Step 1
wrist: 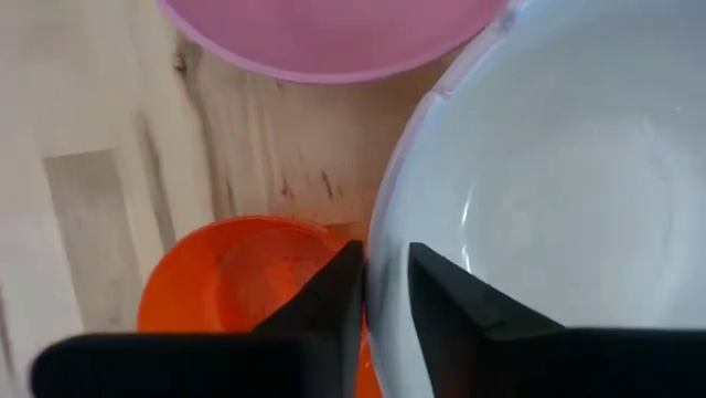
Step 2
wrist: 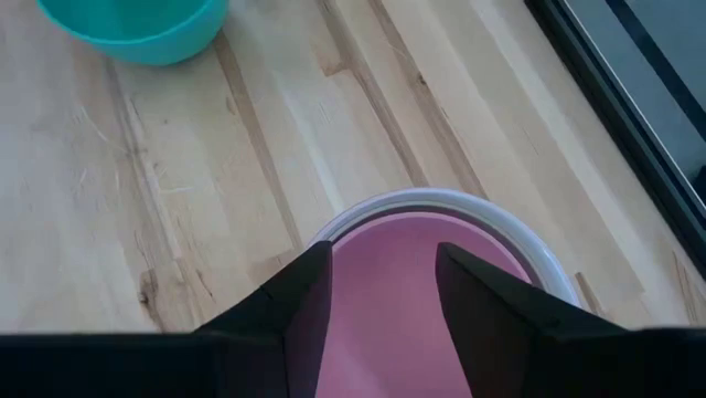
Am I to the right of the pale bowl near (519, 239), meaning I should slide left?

nope

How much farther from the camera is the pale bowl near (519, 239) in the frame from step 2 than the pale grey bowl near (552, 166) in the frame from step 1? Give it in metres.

0.091m

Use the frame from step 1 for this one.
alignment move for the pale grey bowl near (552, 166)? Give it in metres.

0.065m to the right, then 0.020m up

